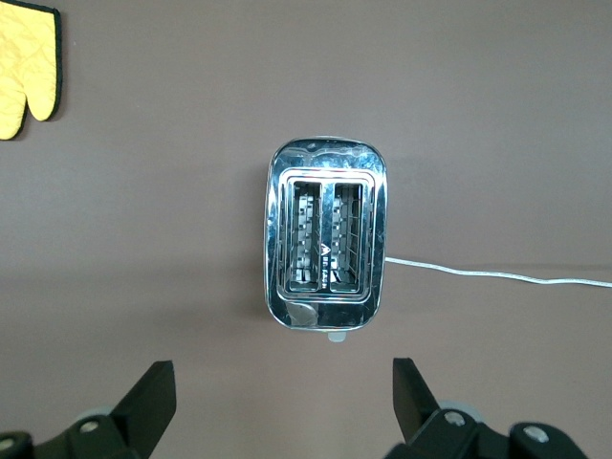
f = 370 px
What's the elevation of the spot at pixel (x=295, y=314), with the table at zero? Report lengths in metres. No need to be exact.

About 0.18 m

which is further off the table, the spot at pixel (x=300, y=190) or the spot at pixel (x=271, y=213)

The spot at pixel (x=271, y=213)

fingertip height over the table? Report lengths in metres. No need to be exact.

About 0.49 m

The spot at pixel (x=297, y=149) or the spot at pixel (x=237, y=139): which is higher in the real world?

The spot at pixel (x=297, y=149)

